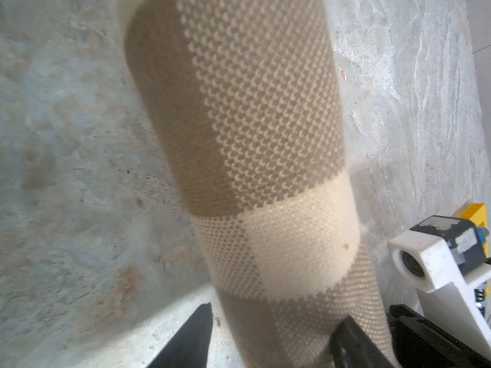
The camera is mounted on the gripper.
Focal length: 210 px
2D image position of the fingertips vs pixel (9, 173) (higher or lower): Lower.
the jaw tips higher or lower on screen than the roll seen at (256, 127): Lower.
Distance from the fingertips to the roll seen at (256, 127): 77 millimeters.
